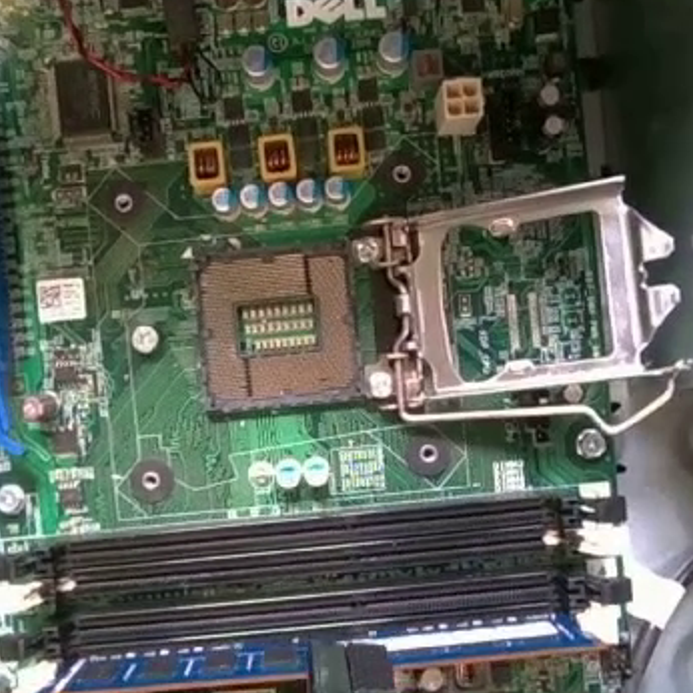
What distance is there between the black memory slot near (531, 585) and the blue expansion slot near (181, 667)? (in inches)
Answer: 3.7 inches.
